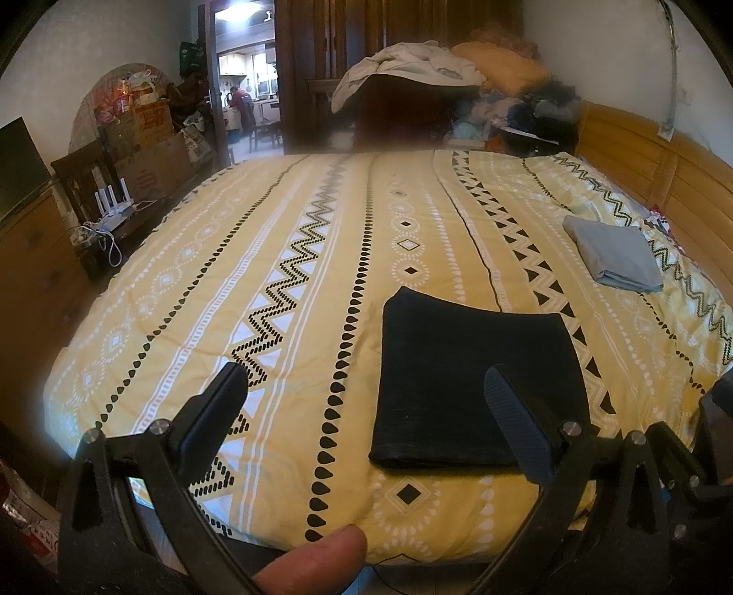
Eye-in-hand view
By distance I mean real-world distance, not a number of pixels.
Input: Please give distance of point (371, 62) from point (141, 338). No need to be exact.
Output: roughly 1.81 m
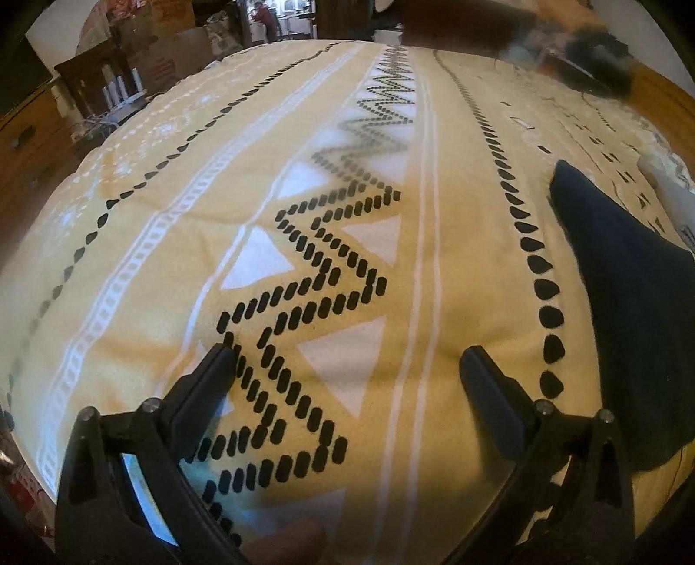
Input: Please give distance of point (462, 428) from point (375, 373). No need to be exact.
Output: roughly 0.04 m
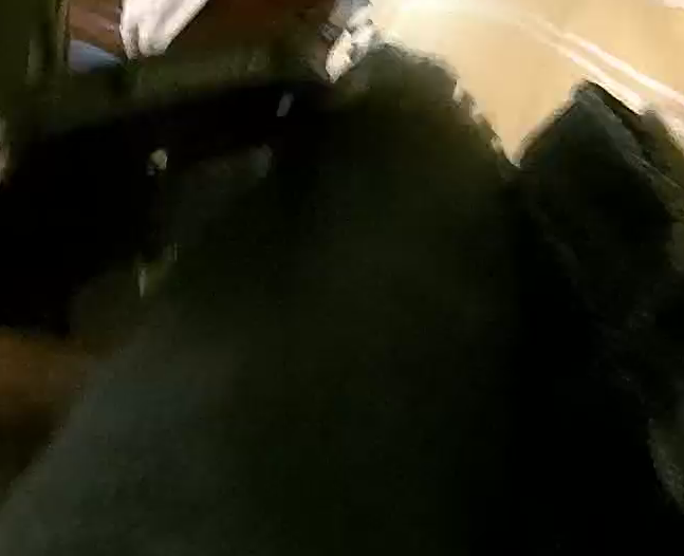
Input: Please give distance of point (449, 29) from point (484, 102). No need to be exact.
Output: roughly 0.30 m
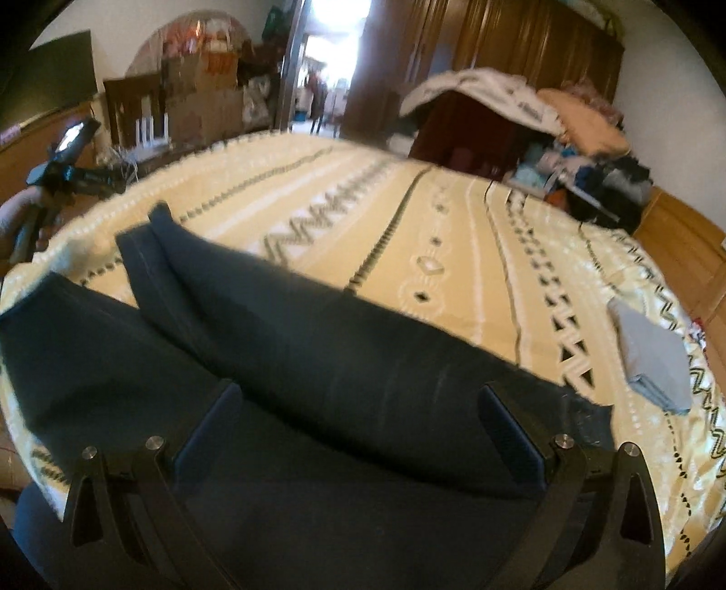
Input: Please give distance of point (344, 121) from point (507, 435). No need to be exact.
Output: roughly 2.08 m
